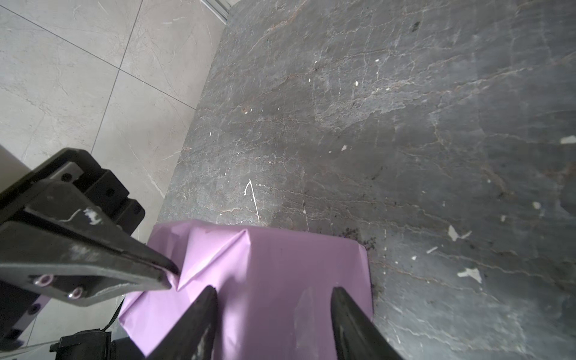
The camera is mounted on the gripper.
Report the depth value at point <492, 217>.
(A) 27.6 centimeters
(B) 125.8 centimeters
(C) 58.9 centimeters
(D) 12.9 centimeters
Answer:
(D)
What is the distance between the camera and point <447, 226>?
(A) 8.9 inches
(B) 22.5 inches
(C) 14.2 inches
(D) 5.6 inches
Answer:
(D)
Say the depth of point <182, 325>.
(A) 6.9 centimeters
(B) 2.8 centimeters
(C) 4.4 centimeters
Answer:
(A)
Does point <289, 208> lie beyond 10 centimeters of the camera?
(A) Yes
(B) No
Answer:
(A)
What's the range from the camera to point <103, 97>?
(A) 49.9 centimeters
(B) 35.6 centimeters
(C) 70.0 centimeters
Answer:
(A)
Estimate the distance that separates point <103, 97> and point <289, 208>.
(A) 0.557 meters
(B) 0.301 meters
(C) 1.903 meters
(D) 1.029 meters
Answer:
(A)
